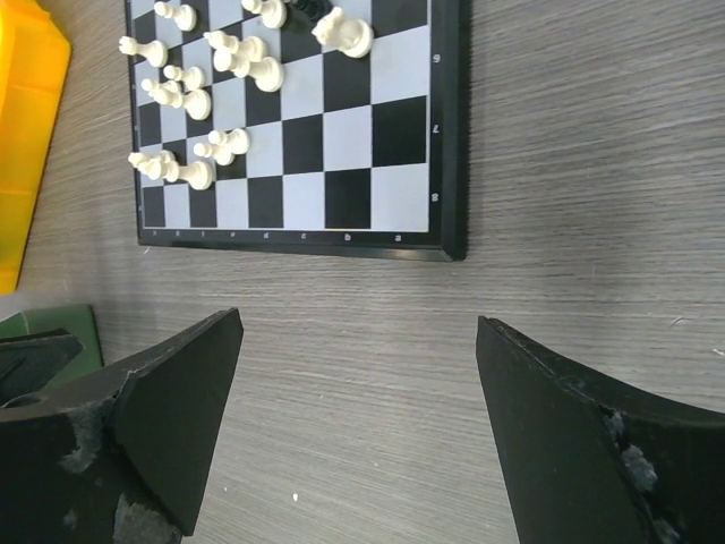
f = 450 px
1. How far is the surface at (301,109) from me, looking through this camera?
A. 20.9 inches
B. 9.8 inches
B
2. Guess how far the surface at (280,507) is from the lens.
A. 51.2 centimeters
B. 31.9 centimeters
B
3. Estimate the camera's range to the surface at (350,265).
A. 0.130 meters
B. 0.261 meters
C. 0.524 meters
B
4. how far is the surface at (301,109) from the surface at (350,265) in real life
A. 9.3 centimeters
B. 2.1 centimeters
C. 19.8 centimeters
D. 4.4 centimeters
A
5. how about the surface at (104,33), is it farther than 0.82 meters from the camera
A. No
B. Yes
A
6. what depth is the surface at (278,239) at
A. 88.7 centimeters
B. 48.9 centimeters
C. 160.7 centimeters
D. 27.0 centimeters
D
